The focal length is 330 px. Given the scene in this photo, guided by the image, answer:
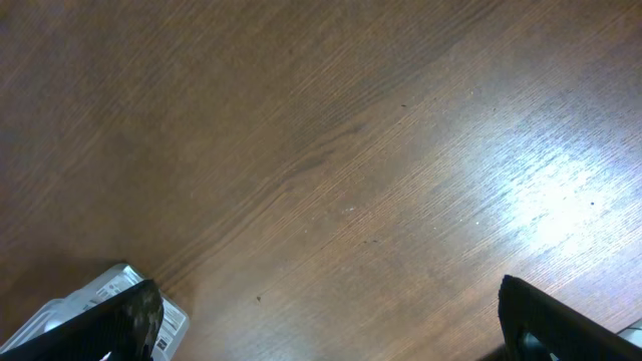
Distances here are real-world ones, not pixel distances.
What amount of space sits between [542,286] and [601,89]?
21.4cm

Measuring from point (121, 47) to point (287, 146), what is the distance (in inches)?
7.48

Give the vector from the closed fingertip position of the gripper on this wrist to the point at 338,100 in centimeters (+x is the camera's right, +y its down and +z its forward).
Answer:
(2.0, -11.2, 22.7)

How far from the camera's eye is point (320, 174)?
34.2 cm

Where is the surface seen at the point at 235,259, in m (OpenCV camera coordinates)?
(-0.094, 0.091, 0.370)

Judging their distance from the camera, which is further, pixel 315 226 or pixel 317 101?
pixel 315 226

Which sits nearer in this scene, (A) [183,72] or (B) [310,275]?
(A) [183,72]

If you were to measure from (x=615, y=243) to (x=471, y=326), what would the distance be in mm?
176

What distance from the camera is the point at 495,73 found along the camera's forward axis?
309 mm

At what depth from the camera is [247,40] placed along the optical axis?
31.2 cm

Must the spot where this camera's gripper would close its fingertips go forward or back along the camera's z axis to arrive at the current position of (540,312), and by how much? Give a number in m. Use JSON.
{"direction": "back", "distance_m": 0.019}

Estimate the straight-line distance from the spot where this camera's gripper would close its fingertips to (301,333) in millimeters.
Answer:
333

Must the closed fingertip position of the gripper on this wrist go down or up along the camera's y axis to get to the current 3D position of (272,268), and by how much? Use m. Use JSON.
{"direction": "down", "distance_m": 0.067}

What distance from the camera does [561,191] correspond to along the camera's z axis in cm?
33.4

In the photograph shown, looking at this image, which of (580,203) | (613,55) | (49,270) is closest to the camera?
(613,55)

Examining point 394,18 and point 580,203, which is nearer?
point 394,18

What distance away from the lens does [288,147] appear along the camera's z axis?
336 millimetres

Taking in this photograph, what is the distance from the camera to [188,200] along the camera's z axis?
35.5cm

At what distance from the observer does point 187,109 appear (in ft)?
1.086

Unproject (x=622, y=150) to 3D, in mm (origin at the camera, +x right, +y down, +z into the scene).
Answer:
(303, -28, 321)

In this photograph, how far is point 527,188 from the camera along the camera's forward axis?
0.335 m

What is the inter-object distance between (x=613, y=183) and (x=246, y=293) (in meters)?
0.411

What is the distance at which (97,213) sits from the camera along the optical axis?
0.364 m

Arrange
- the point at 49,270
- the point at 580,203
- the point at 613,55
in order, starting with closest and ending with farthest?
the point at 613,55
the point at 580,203
the point at 49,270

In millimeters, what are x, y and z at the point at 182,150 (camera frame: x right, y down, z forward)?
(-143, -30, 342)

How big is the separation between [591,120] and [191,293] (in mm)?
466

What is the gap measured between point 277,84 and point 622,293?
1.442ft
